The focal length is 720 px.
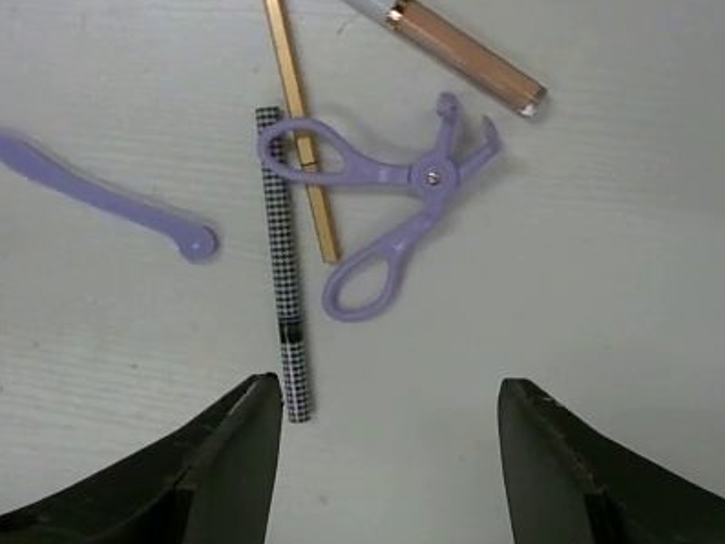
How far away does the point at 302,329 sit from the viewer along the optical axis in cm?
30.0

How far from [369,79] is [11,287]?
0.569ft

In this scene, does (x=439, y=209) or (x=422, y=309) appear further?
(x=422, y=309)

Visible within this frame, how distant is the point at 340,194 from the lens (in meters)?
0.29

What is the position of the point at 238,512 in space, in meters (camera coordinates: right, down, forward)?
(-0.019, 0.038, 0.112)

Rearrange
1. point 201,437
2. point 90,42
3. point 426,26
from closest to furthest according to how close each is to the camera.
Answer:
1. point 201,437
2. point 426,26
3. point 90,42

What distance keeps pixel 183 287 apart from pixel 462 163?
0.410 feet

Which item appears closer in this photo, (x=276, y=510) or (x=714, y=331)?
(x=714, y=331)

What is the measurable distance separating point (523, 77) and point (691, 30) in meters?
0.07

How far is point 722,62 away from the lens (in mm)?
270

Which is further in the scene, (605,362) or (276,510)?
(276,510)

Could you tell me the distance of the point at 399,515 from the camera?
31.0 centimetres

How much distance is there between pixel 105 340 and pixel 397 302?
12.5 centimetres

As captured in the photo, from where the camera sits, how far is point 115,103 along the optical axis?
11.47 inches

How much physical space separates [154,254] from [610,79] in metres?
0.20

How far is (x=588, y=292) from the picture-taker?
0.29 meters

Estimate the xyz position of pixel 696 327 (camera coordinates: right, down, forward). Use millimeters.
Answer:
(136, 23, 287)

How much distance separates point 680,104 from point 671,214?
42 mm

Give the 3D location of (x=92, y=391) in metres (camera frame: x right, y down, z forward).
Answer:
(-0.116, 0.052, 0.312)

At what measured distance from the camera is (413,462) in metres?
0.30

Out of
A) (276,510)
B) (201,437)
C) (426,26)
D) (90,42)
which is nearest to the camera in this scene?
(201,437)

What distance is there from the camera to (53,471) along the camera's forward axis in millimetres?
320

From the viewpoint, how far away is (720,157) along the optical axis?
27.6 cm
